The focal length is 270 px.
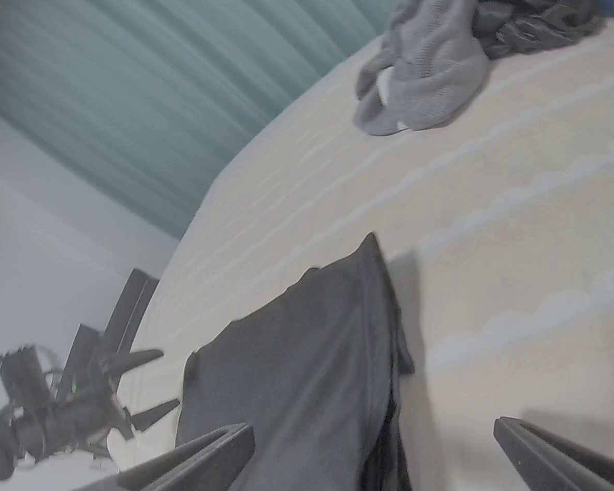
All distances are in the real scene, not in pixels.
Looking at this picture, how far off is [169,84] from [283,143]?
133.4cm

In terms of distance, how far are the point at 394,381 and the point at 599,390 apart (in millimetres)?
96

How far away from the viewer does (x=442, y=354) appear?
11.7 cm

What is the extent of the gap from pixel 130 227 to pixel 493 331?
9.413ft

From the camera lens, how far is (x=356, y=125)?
33.9 cm

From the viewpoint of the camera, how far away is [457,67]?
0.672 ft

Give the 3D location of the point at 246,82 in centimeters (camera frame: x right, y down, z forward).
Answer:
(-36.6, -92.0, 145.1)

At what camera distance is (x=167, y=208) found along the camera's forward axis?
2.32 meters

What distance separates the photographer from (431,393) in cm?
10.9

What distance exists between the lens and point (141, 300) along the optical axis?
2240 millimetres

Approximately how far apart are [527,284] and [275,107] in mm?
1689

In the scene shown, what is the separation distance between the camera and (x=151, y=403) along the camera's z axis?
0.46m

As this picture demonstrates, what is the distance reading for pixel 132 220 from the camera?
2402mm

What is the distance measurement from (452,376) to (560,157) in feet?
0.50

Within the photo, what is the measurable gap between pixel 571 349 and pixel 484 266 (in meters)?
0.06

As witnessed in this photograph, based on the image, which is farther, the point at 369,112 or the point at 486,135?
the point at 369,112

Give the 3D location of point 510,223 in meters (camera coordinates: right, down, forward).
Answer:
(0.115, -0.017, 0.127)

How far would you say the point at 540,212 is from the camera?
11.5 centimetres

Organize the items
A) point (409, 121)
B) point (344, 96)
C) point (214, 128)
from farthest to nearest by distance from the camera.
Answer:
point (214, 128), point (344, 96), point (409, 121)

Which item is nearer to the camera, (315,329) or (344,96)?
(315,329)

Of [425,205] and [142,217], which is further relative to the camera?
[142,217]

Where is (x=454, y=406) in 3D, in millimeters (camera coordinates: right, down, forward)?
(67, 74, 97)

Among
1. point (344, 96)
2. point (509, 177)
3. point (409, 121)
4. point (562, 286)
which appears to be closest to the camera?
point (562, 286)
